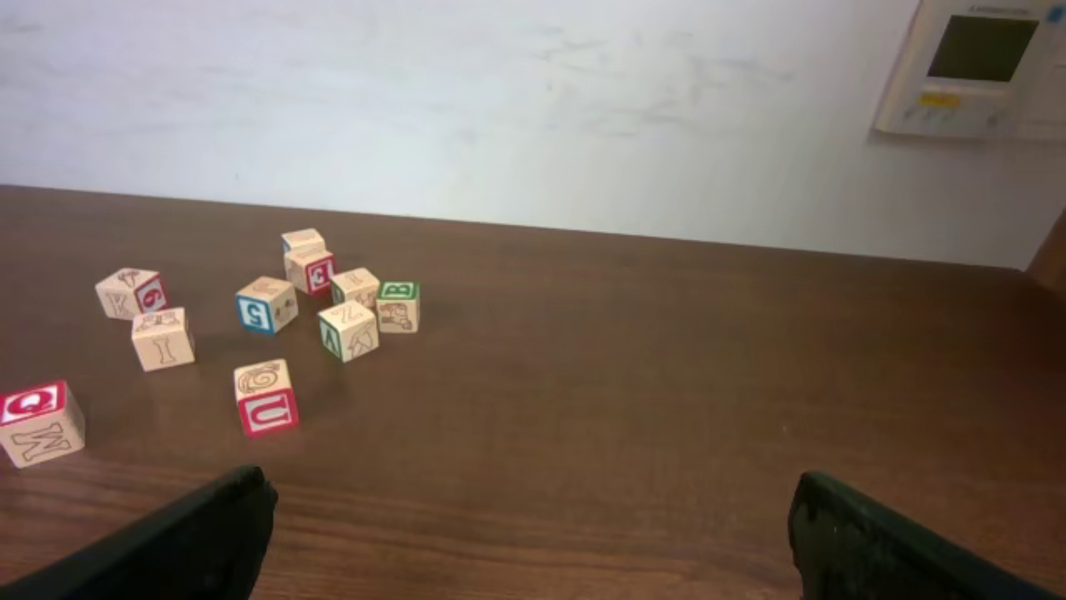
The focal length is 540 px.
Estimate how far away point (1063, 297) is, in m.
0.574
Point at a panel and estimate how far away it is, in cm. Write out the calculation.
Position in the image: (975, 69)
Endpoints: (940, 45), (1025, 51)
Size in the image = sqrt((1025 - 940)^2 + (51 - 45)^2) = 85 px
Real size: about 7.8 cm
Depth = focal length * real size / size in the image = 540 * 7.8 / 85 = 49.6 cm
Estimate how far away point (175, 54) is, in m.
0.551
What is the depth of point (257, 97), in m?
0.570
